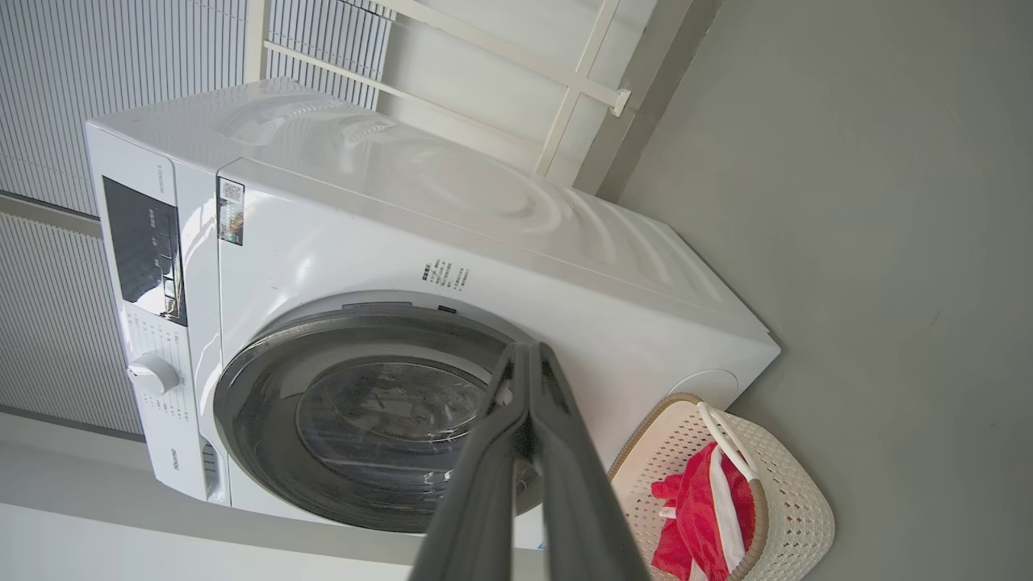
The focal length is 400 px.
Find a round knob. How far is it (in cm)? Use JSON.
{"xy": [152, 374], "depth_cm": 47.5}
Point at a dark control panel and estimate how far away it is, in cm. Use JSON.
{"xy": [146, 249], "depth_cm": 40.7}
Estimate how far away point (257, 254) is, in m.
0.405
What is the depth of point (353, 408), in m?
0.555
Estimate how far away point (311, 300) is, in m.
0.436
